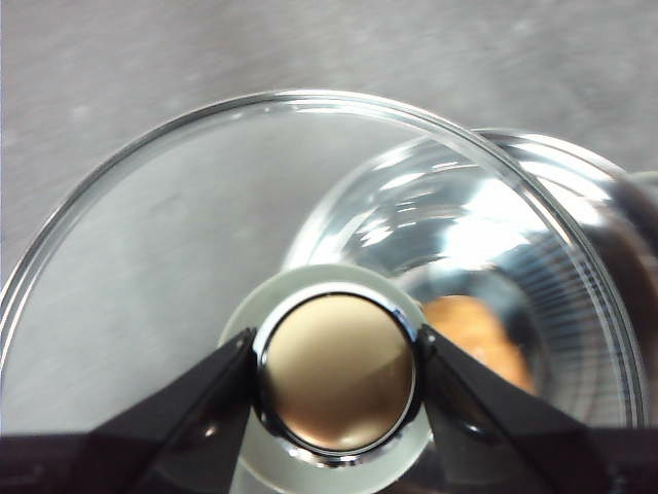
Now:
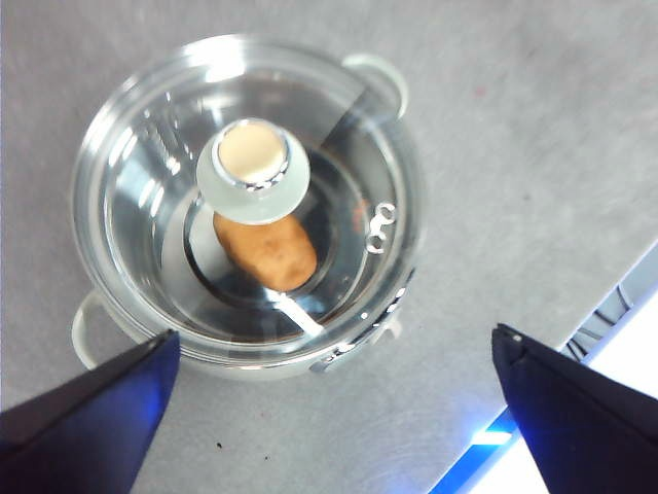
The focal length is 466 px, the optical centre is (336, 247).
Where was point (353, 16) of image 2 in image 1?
[596, 86]
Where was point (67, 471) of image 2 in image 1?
on the gripper
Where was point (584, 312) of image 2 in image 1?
out of view
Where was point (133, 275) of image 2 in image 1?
hidden
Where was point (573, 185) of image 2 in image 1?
out of view
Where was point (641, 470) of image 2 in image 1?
on the gripper
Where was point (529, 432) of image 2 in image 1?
on the gripper
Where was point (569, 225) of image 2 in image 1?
out of view
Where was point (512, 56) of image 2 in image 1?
out of view
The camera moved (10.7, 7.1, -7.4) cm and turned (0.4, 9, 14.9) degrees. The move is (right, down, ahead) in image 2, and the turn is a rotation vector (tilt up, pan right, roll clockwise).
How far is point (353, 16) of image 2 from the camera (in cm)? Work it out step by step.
Same point in image 1: (596, 86)
Lens distortion: small
With the camera's turn undone = (596, 86) rotated by (-0.4, -9, -14.9) degrees = (462, 51)
Shift in x = 462 - 353 = 109 px
Pixels from centre = 462 - 336 = 126 px
Depth = (focal length · move right - pixels from centre · move ahead) / shift = (466 · 10.7 - 126 · (-7.4)) / 109 = (4986.2 - (-932.4)) / 109 = 5918.6 / 109 = 54.3 cm
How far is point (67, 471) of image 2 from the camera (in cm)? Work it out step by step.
Same point in image 1: it moves with the camera, so can't triangulate
Depth ≈ 5.2 cm
